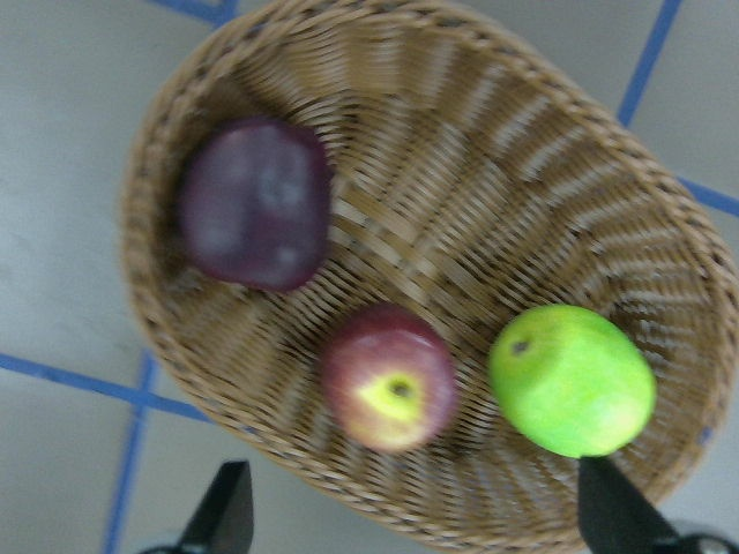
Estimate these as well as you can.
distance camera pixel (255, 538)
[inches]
14.9 inches
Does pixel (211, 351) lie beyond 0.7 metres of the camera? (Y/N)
N
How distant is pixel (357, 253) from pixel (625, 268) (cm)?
15.8 centimetres
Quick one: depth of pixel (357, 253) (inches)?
12.6 inches
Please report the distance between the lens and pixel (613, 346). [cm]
28.9 centimetres
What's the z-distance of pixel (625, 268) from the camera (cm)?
31.6 centimetres
